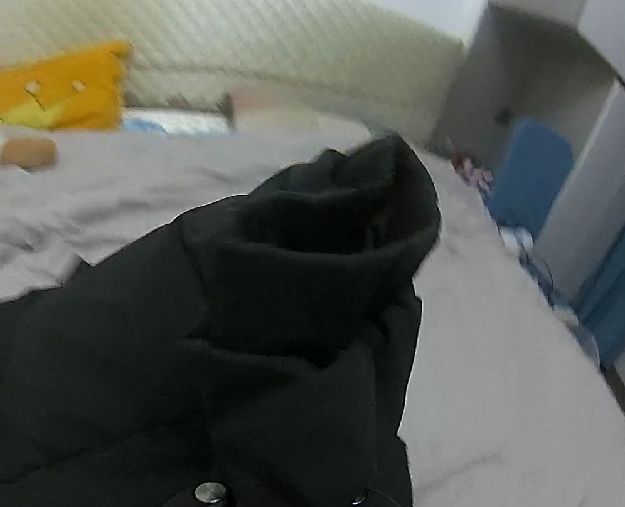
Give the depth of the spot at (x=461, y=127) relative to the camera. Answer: 5.3 ft.
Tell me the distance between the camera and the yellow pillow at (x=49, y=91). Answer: 3.0 ft.
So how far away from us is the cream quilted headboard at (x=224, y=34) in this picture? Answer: 3.8 ft.
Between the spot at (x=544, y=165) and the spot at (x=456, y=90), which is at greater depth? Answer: The spot at (x=456, y=90).
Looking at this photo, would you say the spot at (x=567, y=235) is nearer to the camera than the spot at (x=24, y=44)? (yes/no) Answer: No.
